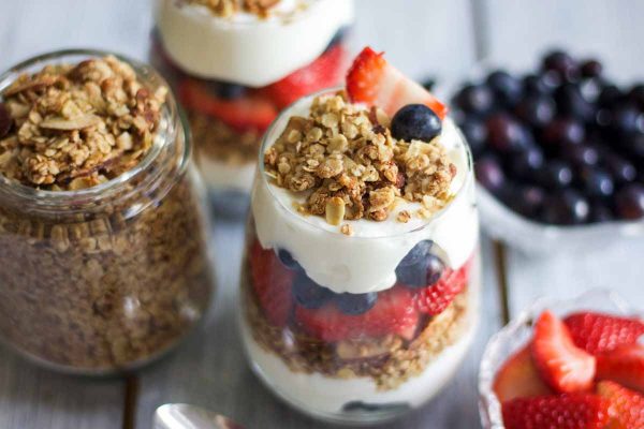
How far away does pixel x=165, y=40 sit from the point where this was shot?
approximately 53.4cm
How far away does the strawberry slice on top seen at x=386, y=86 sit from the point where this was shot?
approximately 46.0cm
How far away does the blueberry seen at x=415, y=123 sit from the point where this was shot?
approximately 44.6cm
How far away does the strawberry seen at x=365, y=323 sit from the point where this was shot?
approximately 44.8cm
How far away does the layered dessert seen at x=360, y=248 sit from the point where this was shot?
approximately 42.9cm
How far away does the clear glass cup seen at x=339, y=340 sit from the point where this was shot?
approximately 45.7cm
